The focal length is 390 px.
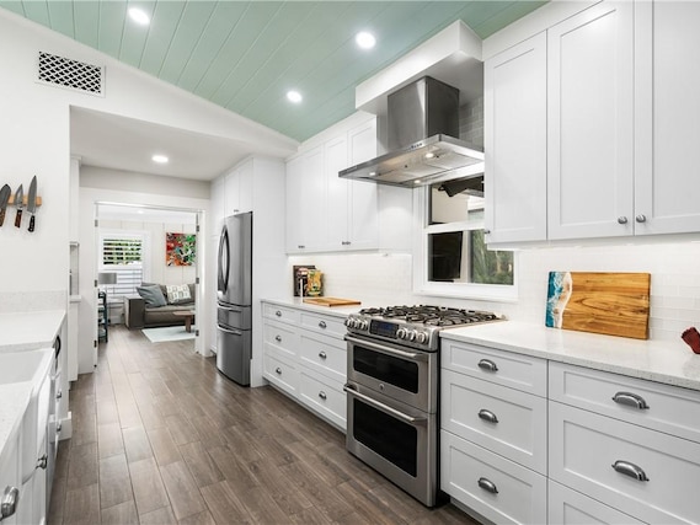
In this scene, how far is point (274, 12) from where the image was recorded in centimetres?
231

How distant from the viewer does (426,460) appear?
6.70 feet

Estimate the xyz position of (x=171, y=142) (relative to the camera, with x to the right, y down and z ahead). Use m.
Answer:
(-1.71, -1.15, 3.73)

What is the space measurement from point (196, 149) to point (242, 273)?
4.45 ft

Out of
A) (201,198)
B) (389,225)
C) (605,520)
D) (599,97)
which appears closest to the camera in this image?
(605,520)

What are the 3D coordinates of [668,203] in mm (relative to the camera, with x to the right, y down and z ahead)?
(1260, -233, 1504)

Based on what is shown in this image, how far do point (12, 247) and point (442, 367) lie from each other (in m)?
2.95

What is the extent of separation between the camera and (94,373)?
180 inches

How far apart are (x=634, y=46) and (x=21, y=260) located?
3732 mm

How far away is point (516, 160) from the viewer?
6.61 ft

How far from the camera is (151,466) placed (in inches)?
98.4

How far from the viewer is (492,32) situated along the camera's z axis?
216 cm

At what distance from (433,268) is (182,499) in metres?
2.20

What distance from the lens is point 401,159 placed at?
235 cm

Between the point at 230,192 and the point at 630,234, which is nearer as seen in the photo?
the point at 630,234

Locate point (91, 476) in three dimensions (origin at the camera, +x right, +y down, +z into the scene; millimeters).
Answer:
(-1579, 1310, 2390)

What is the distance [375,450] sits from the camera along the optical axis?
238 centimetres

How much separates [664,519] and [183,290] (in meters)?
8.45

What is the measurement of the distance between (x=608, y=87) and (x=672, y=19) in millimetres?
292

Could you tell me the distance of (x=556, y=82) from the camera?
184 cm

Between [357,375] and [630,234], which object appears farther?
[357,375]

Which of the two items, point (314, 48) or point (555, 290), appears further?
point (314, 48)

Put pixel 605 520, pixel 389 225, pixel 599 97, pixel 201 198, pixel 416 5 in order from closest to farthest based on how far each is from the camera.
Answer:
pixel 605 520 < pixel 599 97 < pixel 416 5 < pixel 389 225 < pixel 201 198
